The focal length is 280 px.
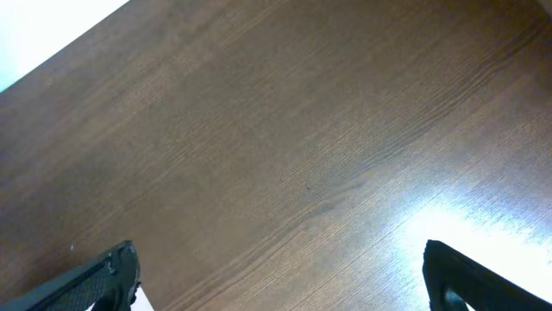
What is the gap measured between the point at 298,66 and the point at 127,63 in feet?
0.82

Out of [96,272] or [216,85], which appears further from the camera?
[216,85]

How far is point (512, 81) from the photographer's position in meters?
0.40

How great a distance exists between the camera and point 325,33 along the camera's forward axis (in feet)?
1.34

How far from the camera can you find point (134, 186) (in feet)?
1.27

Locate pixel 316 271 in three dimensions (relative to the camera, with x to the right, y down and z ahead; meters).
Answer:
(0.057, 0.157, 0.374)

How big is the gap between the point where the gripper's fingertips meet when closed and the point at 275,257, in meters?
0.30

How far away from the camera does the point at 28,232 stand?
0.38m

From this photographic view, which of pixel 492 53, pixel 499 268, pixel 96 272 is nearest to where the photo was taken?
pixel 96 272

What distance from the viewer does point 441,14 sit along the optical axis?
41.0 centimetres

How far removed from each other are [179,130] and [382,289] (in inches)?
13.82

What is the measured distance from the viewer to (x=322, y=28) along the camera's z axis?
1.342 feet

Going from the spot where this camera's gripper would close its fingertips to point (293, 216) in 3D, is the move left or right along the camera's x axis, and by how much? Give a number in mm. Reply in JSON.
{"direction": "right", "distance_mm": 28}

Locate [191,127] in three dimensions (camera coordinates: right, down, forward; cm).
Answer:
(-11.6, -3.8, 39.5)

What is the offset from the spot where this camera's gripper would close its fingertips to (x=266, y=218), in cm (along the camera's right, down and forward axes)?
(-0.9, 5.3, 28.6)

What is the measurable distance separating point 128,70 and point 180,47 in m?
0.08

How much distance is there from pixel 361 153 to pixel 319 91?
10.6 centimetres

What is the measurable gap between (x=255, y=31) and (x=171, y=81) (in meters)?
0.14

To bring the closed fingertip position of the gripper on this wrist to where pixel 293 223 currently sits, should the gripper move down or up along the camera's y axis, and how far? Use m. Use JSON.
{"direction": "down", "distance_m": 0.059}

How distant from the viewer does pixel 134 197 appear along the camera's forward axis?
0.39 meters

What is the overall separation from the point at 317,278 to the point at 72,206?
35.2cm

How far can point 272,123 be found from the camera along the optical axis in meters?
0.40

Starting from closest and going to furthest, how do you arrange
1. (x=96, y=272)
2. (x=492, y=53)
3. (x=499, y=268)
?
(x=96, y=272) → (x=499, y=268) → (x=492, y=53)

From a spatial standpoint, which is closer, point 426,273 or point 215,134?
point 426,273

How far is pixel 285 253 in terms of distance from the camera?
0.38m

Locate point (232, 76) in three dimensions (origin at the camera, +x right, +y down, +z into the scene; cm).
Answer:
(-5.9, -11.2, 40.2)

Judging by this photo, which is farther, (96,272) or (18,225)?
(18,225)
